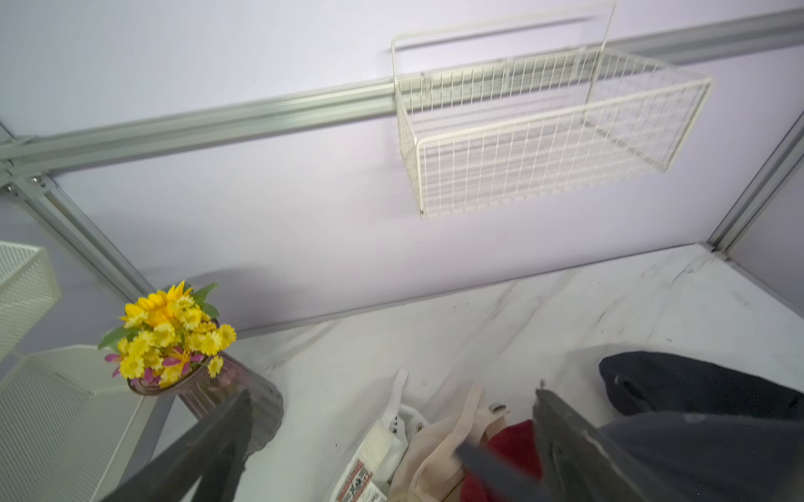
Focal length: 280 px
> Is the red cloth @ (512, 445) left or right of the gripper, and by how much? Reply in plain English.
140 millimeters right, approximately.
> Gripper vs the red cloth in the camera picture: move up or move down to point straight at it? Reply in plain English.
Head down to aim at the red cloth.
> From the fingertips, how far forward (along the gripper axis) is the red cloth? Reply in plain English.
138 millimeters from the fingertips.
